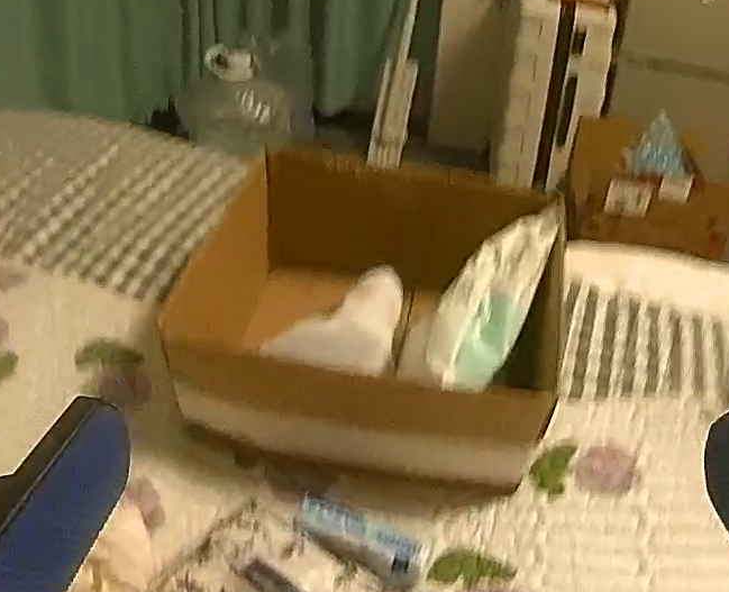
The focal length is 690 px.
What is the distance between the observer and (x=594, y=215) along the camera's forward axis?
5.011ft

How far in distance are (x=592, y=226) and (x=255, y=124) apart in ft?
2.83

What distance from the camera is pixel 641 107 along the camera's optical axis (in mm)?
1685

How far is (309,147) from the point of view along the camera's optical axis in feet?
7.31

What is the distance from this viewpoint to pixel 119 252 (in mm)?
540

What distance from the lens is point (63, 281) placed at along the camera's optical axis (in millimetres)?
512

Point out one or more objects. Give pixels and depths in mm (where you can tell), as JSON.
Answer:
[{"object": "small blue tube", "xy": [361, 535], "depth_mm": 340}, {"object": "open cardboard box", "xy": [354, 418], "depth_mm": 368}, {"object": "bed", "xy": [703, 529]}]

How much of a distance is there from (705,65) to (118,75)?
65.75 inches

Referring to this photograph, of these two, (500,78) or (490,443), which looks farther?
(500,78)

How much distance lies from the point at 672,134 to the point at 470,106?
0.79 meters

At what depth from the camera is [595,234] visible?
5.093ft

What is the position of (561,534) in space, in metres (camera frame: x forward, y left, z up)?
(0.384, -0.113, -0.145)

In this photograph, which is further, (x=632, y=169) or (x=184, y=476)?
(x=632, y=169)

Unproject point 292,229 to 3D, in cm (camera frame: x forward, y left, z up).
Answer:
(51.5, 5.4, 4.9)

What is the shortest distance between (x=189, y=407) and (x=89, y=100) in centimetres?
164.4

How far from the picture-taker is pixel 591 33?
5.168 feet

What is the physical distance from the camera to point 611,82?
5.527 feet

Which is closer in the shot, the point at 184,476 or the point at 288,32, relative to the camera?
the point at 184,476
